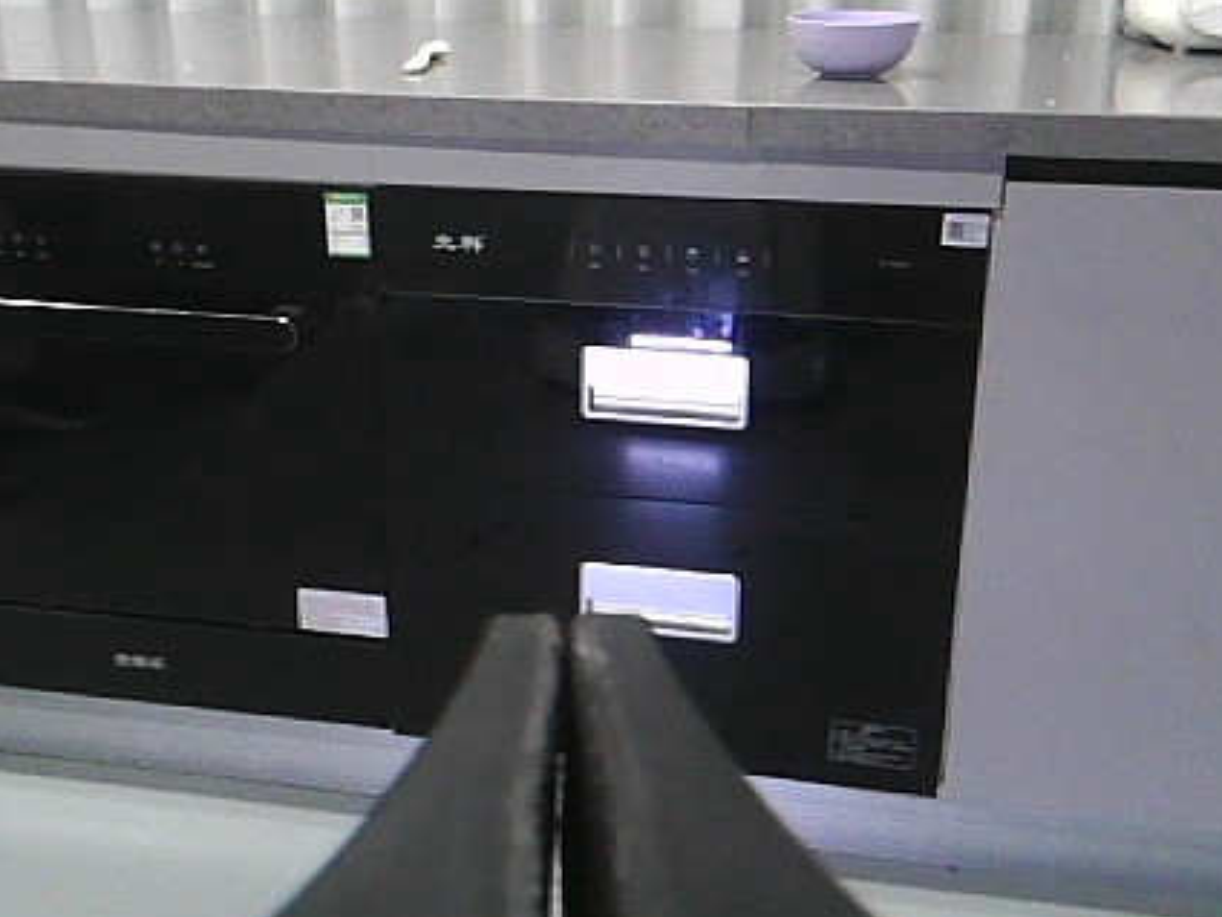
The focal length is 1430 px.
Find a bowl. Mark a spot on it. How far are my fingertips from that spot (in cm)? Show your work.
Where the fingertips would meet: at (569, 718), depth ≈ 12.0 cm
Bowl: at (848, 44), depth ≈ 137.3 cm
Forward = object depth - fingertip depth = 137.3 - 12.0 = 125.3 cm
Right of the fingertips ≈ 26.9 cm
Down from the fingertips ≈ -33.6 cm
Straight-line distance = √(forward² + right² + down²) = √(125.3² + 26.9² + (-33.6)²) = 132.5 cm
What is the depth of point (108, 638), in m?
1.607
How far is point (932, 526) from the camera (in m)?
1.366
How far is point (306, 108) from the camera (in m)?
1.332
